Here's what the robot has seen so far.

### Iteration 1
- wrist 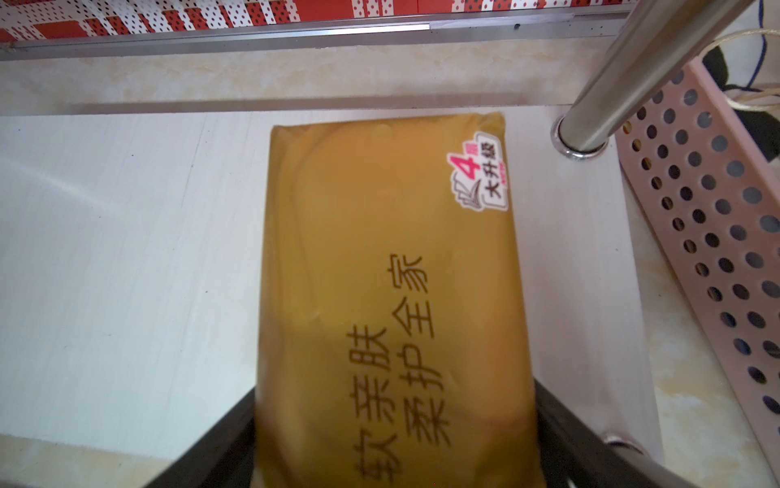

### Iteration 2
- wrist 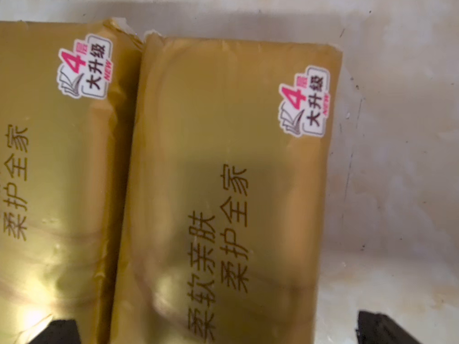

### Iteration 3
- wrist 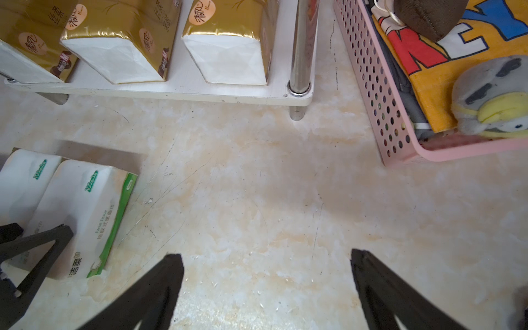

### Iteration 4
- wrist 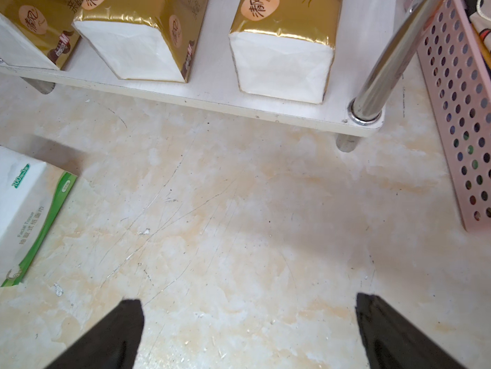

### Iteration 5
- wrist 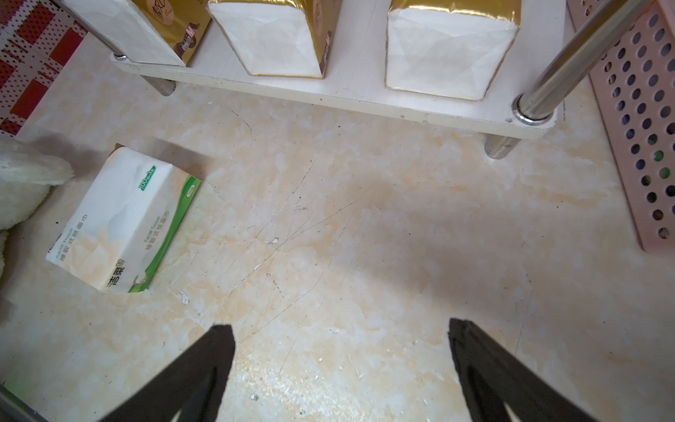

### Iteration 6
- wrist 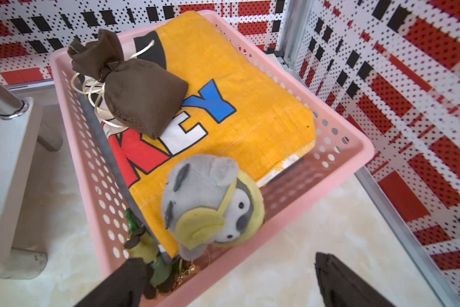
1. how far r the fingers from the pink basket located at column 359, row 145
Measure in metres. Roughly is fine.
0.18m.
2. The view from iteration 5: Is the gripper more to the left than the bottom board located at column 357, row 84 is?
Yes.
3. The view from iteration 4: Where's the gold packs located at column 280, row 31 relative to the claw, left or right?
Right.
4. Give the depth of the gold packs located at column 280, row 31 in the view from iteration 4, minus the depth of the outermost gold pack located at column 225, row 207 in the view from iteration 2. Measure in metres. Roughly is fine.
0.06m.
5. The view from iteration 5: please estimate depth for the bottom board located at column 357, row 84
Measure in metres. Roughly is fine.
0.23m.
